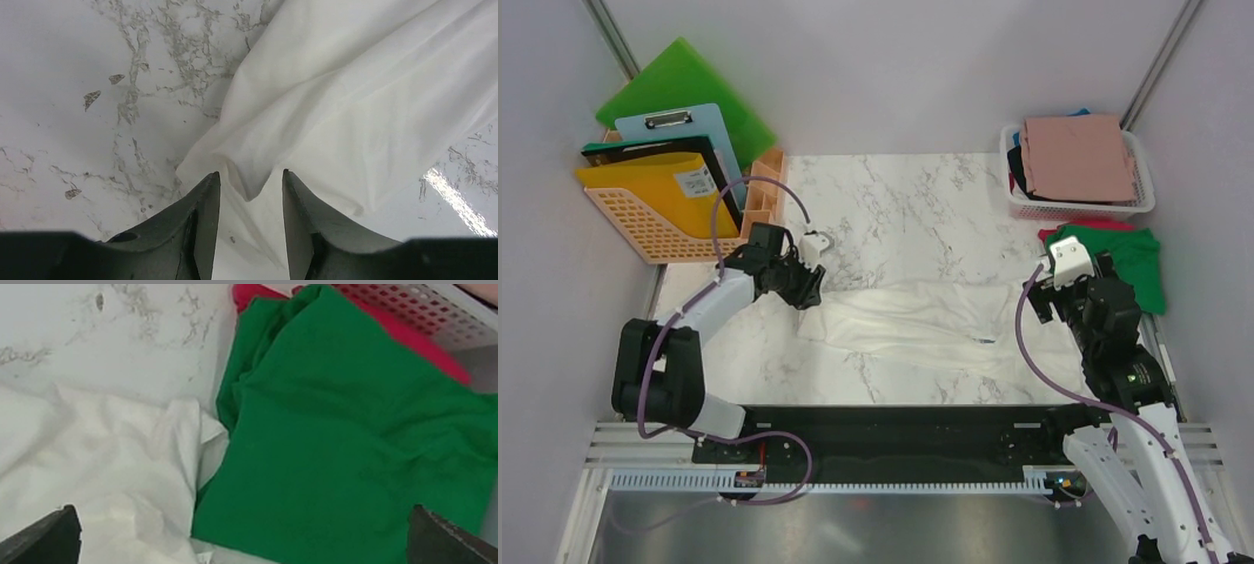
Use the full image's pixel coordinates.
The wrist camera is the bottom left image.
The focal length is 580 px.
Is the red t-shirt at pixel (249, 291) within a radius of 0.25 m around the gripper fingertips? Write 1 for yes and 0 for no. 0
